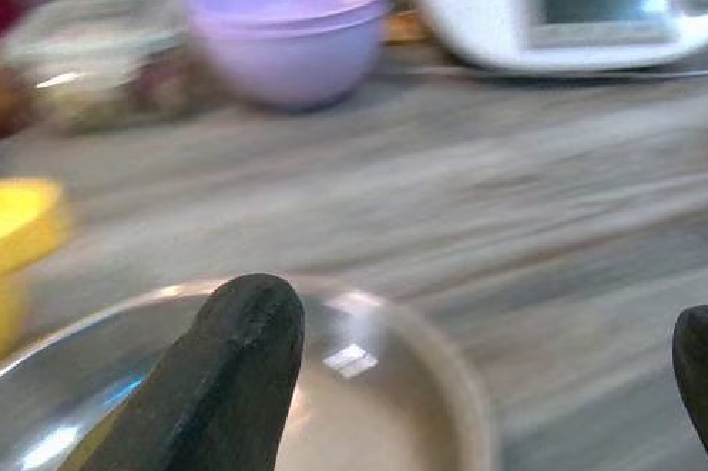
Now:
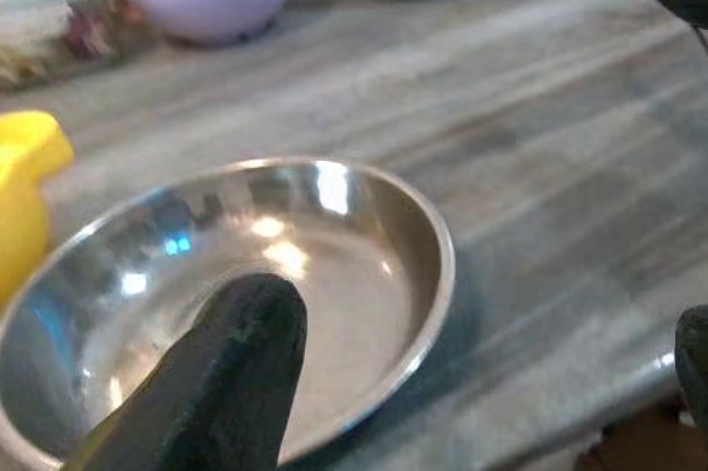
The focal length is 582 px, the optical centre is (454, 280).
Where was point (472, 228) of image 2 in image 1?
[523, 411]
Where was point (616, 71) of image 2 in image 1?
out of view
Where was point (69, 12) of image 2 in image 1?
[144, 63]
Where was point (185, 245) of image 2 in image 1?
hidden
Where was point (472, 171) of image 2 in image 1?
[537, 323]
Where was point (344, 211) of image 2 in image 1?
[366, 362]
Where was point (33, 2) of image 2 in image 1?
[110, 50]
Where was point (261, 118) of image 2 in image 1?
[310, 206]
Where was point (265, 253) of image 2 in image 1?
hidden
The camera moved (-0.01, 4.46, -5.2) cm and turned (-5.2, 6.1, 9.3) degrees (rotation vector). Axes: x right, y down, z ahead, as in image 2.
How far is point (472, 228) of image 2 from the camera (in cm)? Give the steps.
Same point in image 1: (523, 411)
Lens distortion: small
Corrected for the turn = (523, 411) rotated by (5.2, -6.1, -9.3) degrees = (476, 348)
Disparity in y = 348 − 228 = 120 px
Pixels from centre = 348 − 280 = 68 px
Depth = (focal length × move down − pixels from centre × move ahead) / disparity = (582 × 4.46 − 68 × (-5.2)) / 120 = (2595.72 − (-353.6)) / 120 = 2949.32 / 120 = 24.6 cm
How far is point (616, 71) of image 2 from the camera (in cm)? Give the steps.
Same point in image 1: out of view, so can't triangulate
Estimated depth ≈ 34.5 cm
